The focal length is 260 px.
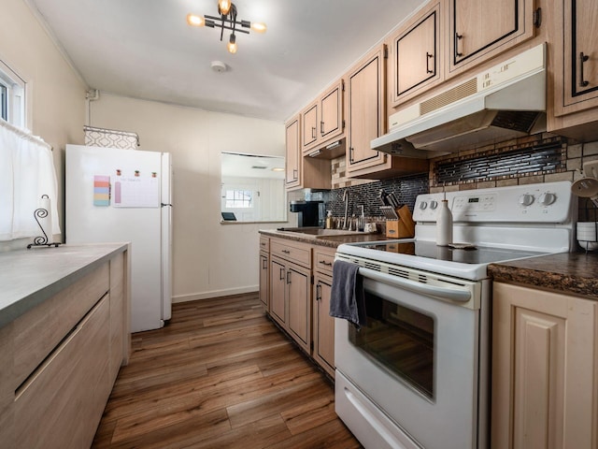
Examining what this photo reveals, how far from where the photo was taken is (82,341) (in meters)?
1.04

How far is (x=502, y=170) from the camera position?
4.49ft

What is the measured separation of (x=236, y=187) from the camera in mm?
3607

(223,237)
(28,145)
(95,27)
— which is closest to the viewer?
(28,145)

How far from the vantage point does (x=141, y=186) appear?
2436 mm

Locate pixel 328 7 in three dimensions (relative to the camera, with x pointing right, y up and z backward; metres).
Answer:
(0.20, 1.44, -1.75)

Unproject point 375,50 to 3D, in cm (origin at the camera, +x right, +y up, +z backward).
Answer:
(52, 119, -181)

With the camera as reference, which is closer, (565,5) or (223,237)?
(565,5)

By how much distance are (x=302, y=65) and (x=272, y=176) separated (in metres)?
1.66

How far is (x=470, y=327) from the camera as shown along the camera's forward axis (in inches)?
31.4

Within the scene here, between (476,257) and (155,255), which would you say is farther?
(155,255)

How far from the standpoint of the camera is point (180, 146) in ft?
10.6

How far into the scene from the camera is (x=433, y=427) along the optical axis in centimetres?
90

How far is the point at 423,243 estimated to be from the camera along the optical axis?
147 cm

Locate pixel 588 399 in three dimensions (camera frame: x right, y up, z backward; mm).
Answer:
(691, -418, -630)

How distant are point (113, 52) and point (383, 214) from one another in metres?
2.63

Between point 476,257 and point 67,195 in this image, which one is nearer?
point 476,257

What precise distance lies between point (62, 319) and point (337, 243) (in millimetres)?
1201

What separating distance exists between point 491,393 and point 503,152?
1.15 metres

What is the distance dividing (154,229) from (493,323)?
2601mm

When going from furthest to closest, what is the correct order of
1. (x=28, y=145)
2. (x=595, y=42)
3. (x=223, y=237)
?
(x=223, y=237)
(x=28, y=145)
(x=595, y=42)

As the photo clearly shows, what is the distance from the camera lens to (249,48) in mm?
2148

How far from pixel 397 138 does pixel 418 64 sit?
0.50 m
